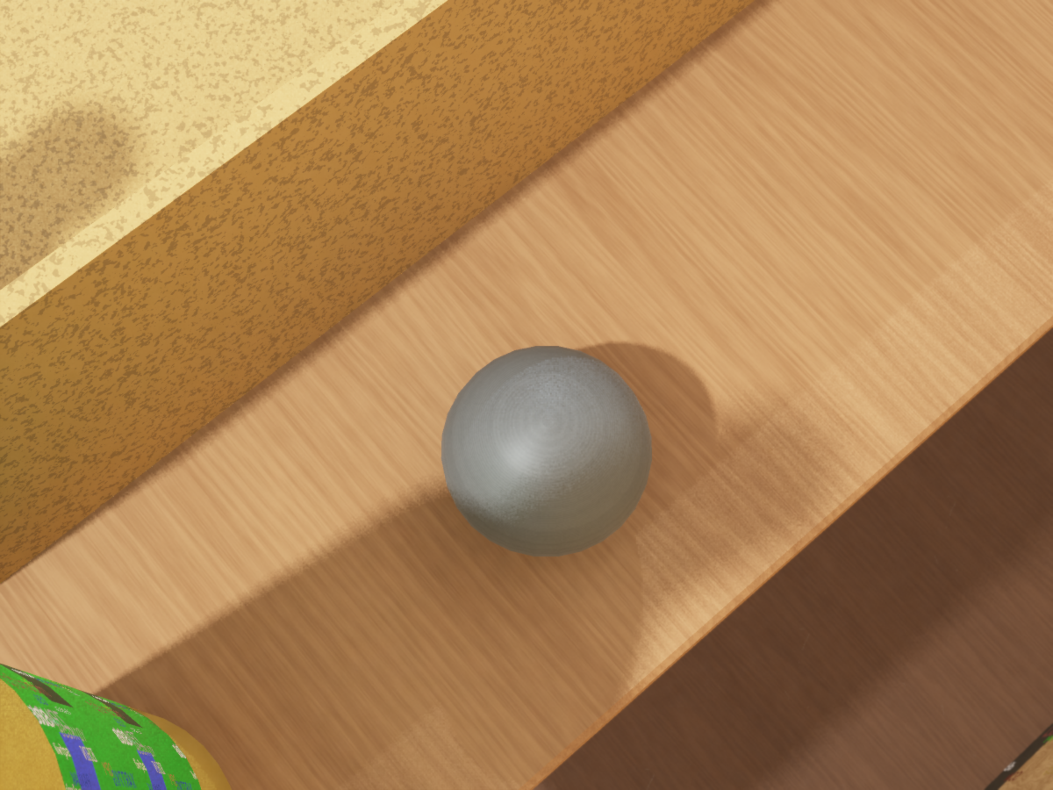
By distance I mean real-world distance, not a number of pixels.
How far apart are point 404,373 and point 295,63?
0.355ft

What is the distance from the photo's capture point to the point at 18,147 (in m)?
0.44

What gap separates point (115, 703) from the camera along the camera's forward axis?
0.34m

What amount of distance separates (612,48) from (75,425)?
181mm

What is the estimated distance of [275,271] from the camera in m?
0.36

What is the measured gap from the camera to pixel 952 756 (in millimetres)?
1004

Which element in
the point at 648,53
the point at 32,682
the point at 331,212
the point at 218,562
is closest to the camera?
the point at 32,682

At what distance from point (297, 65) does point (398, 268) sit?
3.05 inches

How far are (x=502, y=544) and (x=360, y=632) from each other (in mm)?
53

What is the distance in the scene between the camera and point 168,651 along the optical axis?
0.39 meters

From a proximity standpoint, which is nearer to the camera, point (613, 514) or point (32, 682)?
point (32, 682)

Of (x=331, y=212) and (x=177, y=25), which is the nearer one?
(x=331, y=212)

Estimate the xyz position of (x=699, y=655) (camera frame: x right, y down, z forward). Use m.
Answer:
(0.126, 0.189, 1.024)

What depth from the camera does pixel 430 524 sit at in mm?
404

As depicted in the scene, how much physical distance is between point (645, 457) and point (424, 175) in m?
0.10

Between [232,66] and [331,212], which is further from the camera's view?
[232,66]

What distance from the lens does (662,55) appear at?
0.44m

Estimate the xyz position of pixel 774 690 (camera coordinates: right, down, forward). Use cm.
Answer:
(17.8, 21.2, 101.7)

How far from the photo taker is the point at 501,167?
0.42 m

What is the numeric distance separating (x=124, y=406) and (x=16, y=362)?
0.187ft

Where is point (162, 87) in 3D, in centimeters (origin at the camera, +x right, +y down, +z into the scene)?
(-11.4, -9.6, 44.3)

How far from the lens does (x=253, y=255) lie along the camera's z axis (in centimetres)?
34.9

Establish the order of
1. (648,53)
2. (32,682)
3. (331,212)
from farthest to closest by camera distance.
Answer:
(648,53), (331,212), (32,682)
